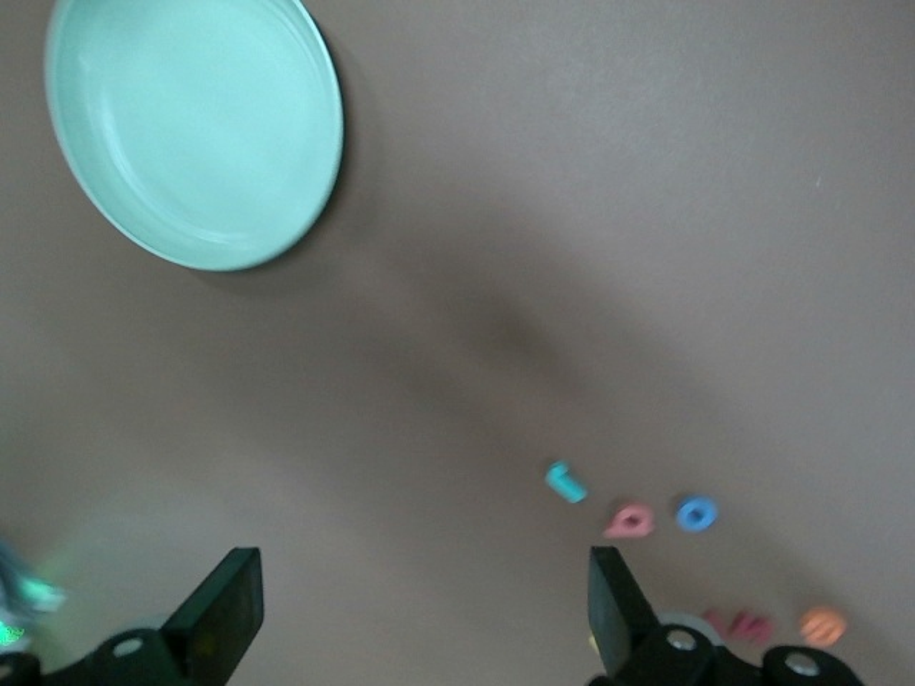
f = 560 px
Operator: Could you tell me how far to the left or right the green plate near (195, 129) is from the fingers (m)? Count left as positive.
Robot: 0.171
Operator: How far vertically does the green plate near (195, 129) sit from the gripper's forward line, in the gripper's own frame (m)? Count down as positive.
Robot: -0.192
Operator: camera to the green plate near (195, 129) distance pls
[m]
Robot: 0.372
